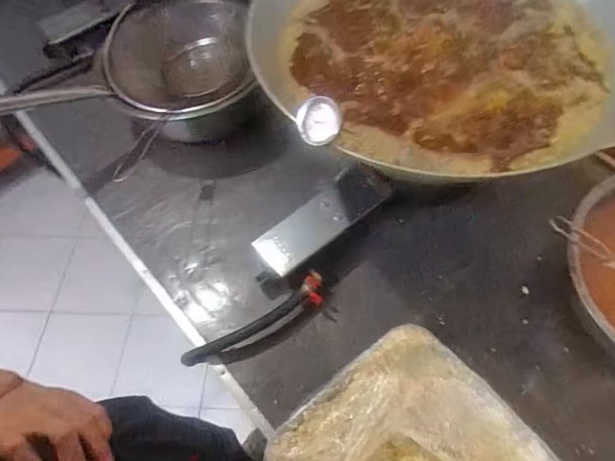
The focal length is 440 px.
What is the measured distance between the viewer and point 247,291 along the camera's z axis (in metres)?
0.739

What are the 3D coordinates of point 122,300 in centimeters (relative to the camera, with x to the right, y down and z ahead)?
(-64.0, 24.5, 159.1)

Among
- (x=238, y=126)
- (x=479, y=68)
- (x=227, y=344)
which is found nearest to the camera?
(x=479, y=68)

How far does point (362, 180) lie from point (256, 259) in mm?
219

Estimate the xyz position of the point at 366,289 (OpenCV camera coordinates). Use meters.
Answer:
(0.098, 0.097, 0.712)

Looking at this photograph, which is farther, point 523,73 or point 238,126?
point 238,126

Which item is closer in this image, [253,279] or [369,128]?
[369,128]

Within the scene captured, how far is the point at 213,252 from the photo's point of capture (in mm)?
778

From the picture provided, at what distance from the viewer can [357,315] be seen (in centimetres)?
71.0

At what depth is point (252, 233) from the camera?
2.528ft

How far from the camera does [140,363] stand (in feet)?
5.194

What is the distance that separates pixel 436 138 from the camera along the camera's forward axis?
1.814 feet

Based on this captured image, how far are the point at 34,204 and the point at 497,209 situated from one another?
1.646 metres

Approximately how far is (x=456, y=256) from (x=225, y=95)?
480 mm

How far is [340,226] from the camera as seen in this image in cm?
71.5

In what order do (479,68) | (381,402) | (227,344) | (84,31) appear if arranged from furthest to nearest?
(84,31), (227,344), (479,68), (381,402)

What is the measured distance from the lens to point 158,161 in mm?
870

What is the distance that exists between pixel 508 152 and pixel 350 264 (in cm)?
29.3

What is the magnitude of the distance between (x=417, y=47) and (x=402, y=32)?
0.043 metres

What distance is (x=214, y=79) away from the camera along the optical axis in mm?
923

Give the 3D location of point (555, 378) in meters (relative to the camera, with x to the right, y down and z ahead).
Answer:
(0.374, 0.224, 0.631)

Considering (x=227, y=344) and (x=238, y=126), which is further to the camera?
(x=238, y=126)

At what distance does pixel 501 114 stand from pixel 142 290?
1.357 meters
